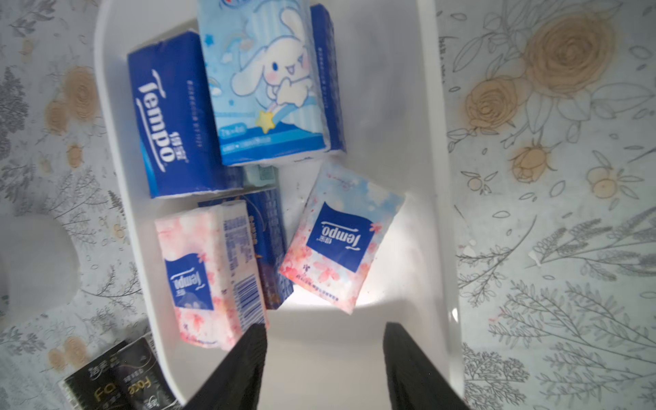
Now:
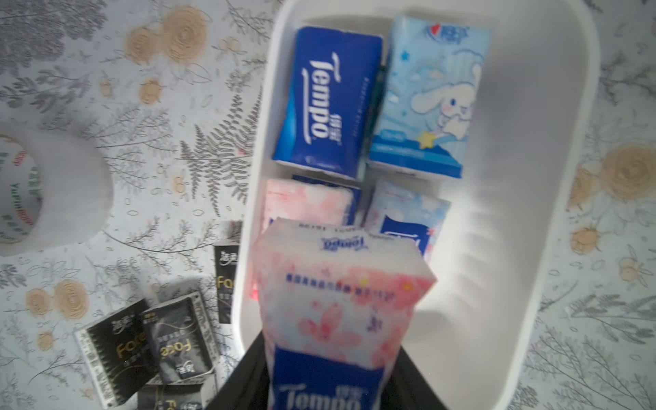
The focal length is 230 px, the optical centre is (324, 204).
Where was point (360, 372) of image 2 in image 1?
moved
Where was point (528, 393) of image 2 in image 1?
[512, 366]
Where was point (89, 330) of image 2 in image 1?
[67, 380]
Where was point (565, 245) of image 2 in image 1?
[505, 176]
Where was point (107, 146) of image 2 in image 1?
[61, 214]
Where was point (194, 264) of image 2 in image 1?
hidden
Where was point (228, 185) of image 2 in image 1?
hidden
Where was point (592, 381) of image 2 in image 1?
[593, 337]
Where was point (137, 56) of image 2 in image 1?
[57, 129]
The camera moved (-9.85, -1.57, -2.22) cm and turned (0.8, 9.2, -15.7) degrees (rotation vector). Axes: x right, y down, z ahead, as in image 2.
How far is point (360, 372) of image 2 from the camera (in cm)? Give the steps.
Same point in image 1: it moved, so can't triangulate
Estimated depth ≈ 6.3 cm
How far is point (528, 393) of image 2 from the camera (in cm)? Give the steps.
Same point in image 1: (512, 366)
Lens distortion: small, but non-square pixels can throw off triangulation
Estimated depth ≈ 18.5 cm
